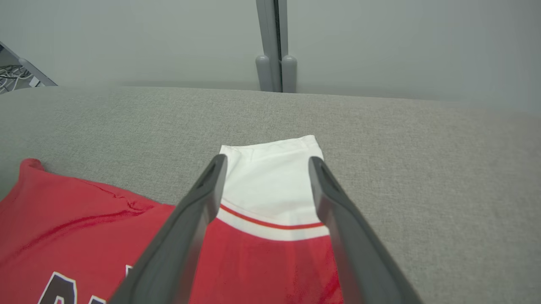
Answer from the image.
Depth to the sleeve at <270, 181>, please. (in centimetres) around 20.7 centimetres
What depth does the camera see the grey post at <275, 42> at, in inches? around 20.2 inches
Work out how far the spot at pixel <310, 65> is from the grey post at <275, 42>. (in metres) around 0.106 metres
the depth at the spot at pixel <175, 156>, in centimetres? around 25.0 centimetres
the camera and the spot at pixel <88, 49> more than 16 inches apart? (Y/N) Y
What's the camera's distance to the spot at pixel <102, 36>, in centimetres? around 57.5 centimetres
